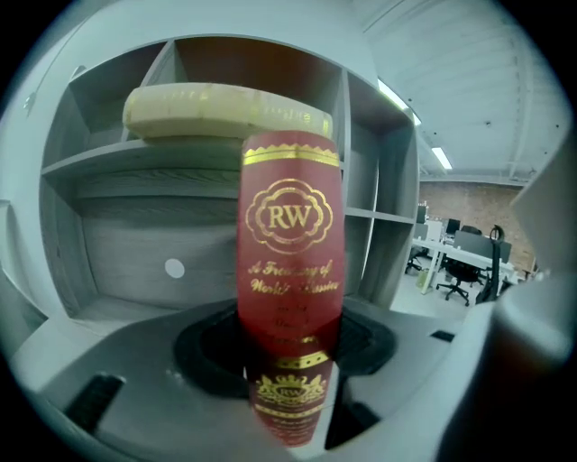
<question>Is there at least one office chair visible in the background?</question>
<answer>Yes, there is an office chair visible near the desks in the background.</answer>
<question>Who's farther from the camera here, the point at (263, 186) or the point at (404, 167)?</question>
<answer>point at (404, 167)</answer>
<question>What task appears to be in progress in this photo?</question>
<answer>A gripper appears to be handling a red book in front of a shelving unit, possibly to place it on a shelf or remove it from one.</answer>
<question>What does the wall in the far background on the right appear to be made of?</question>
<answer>Brick.</answer>
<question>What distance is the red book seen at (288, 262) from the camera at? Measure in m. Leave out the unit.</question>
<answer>0.058</answer>
